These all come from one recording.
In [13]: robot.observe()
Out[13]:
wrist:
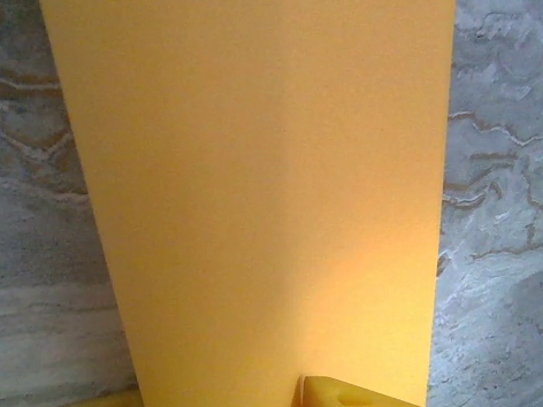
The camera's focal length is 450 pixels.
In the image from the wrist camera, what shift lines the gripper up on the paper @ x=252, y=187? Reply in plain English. Relative to where the gripper currently aims, the paper @ x=252, y=187 lies 0.3 cm to the right and 4.7 cm up.
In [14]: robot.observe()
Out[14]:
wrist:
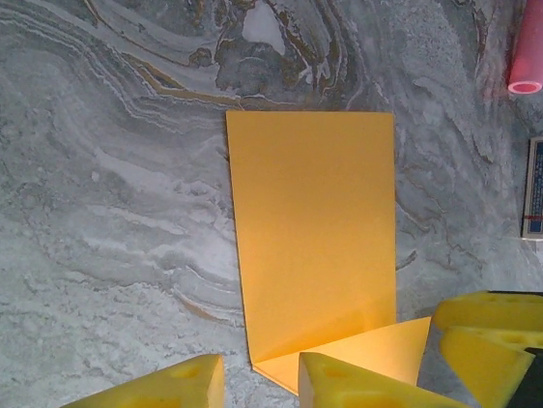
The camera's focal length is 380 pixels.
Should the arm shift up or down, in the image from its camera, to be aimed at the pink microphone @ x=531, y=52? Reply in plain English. To point right at the pink microphone @ x=531, y=52, the image-frame shift for the gripper is up.
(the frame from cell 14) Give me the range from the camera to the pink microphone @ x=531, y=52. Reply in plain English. The distance from the camera to the pink microphone @ x=531, y=52 is 28.0 cm.
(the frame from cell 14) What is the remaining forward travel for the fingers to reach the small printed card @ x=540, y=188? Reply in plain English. The approach-axis offset between the TCP and the small printed card @ x=540, y=188 is 24.0 cm.
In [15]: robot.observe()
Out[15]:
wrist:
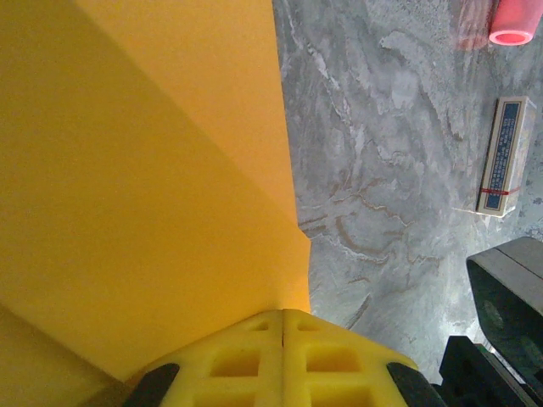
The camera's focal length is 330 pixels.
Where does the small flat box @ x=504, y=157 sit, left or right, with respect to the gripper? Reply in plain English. To grasp the small flat box @ x=504, y=157, the jaws have to slide right.
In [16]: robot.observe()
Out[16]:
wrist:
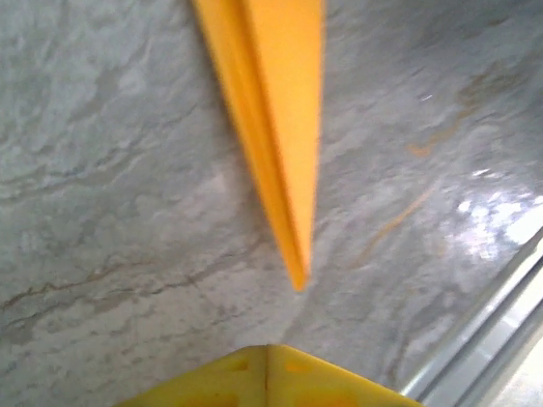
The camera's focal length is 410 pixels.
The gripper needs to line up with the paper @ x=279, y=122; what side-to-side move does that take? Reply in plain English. To be in line with the paper @ x=279, y=122, the fingertips should slide 0.3 cm to the right.
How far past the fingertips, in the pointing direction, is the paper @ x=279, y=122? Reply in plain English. Along the gripper's pointing direction, the paper @ x=279, y=122 lies ahead of the fingertips by 1.8 cm.
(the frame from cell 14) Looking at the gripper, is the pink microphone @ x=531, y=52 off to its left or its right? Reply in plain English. To grasp the pink microphone @ x=531, y=52, the jaws have to slide right.
